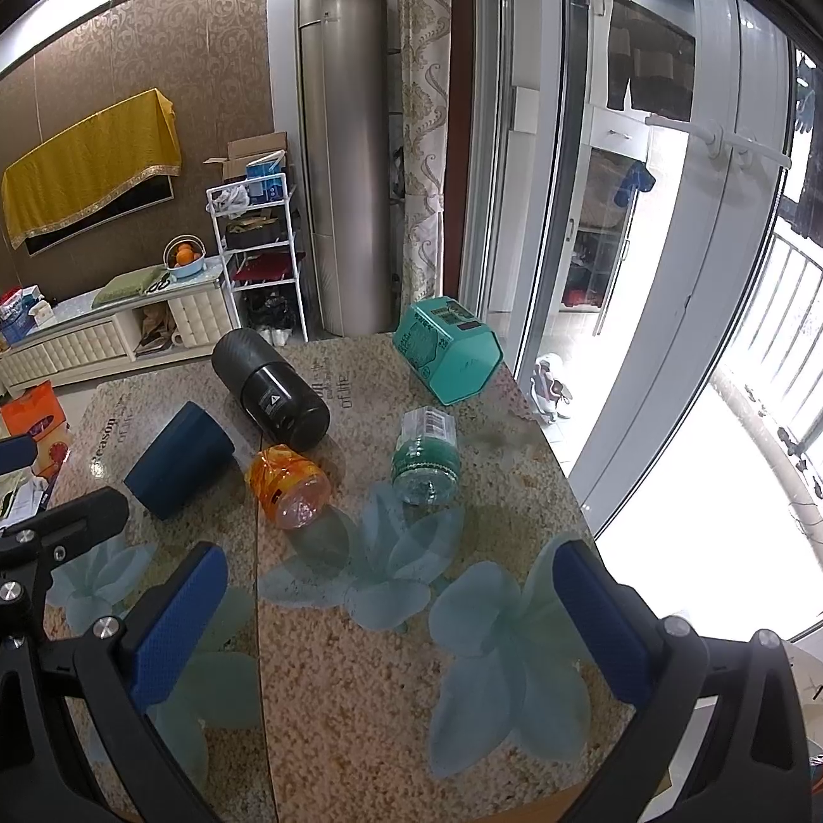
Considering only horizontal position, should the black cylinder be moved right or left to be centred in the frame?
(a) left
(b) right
b
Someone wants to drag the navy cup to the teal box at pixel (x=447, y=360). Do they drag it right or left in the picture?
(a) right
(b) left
a
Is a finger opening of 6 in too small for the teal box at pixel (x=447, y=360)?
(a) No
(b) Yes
a
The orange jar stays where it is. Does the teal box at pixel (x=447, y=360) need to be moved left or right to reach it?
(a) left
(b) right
a
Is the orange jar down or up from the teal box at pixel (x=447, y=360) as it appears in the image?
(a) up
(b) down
b
